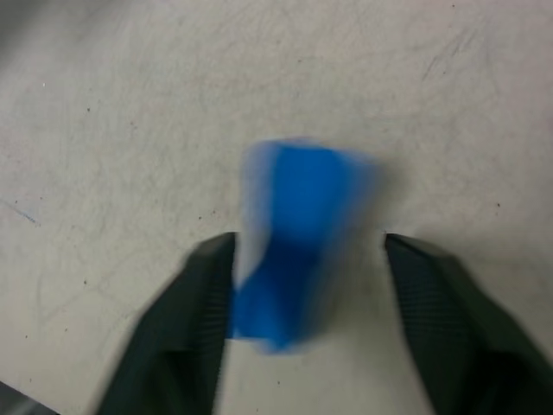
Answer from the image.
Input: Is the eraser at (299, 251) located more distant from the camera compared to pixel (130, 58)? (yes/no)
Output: no
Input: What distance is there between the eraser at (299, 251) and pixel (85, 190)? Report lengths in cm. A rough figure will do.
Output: approximately 12 centimetres
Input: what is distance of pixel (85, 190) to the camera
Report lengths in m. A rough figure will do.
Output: approximately 0.16 metres
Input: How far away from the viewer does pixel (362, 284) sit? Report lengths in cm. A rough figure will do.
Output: approximately 11 centimetres
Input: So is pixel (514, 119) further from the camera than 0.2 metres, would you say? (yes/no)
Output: no
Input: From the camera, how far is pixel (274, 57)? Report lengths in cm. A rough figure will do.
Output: approximately 15 centimetres
